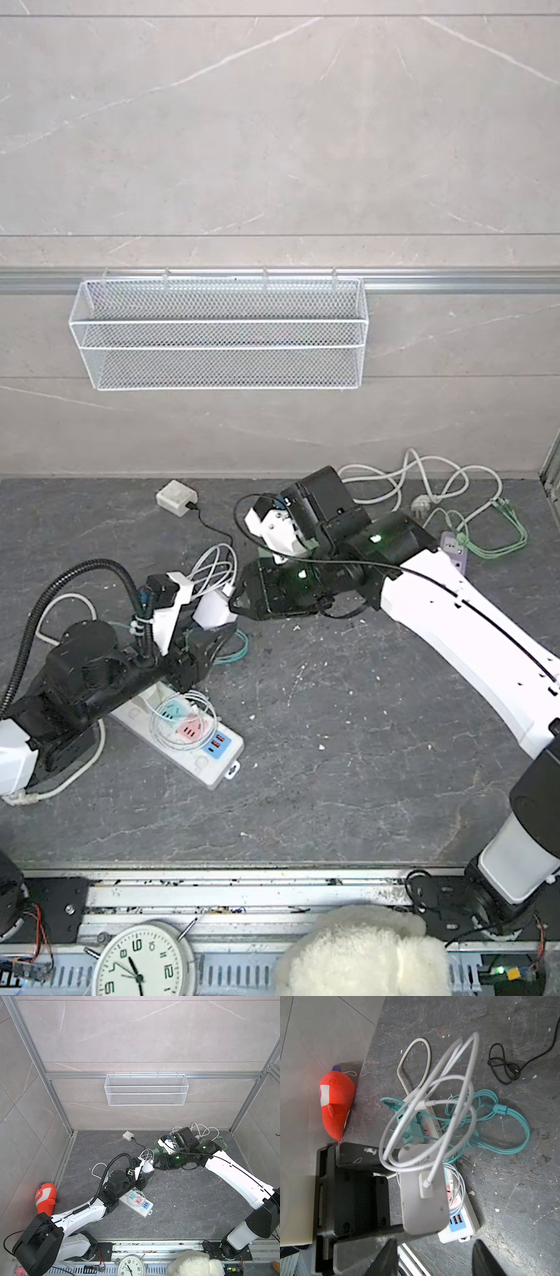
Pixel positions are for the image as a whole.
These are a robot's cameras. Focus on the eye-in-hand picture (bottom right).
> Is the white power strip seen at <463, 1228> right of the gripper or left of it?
right
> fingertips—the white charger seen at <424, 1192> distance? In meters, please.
roughly 0.028 m
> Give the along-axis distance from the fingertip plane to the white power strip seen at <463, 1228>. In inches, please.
roughly 5.8 in
